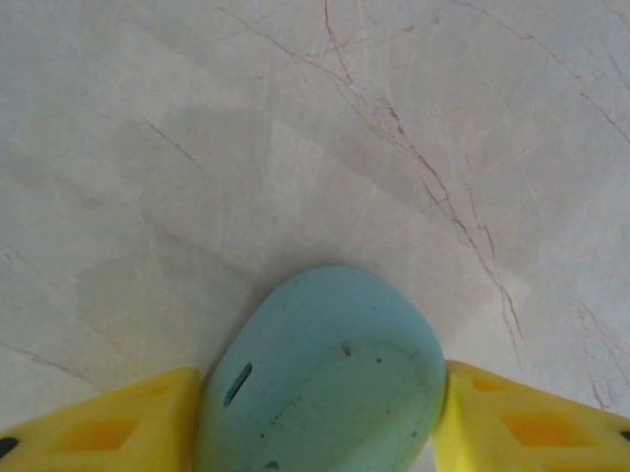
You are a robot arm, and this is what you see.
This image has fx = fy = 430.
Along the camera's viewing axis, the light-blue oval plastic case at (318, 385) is 0.073 meters out.
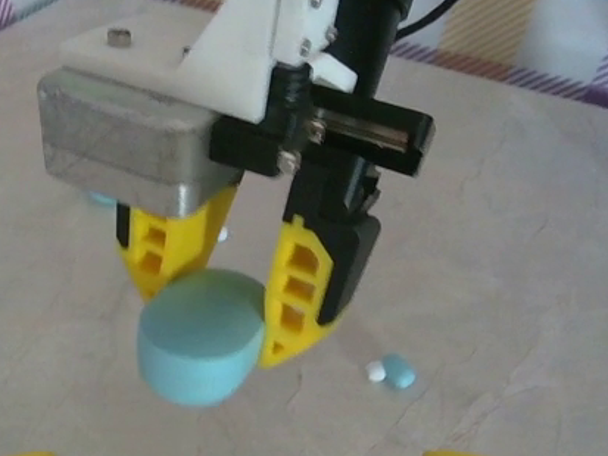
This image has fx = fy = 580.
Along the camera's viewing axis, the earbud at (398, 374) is 0.338 meters out.
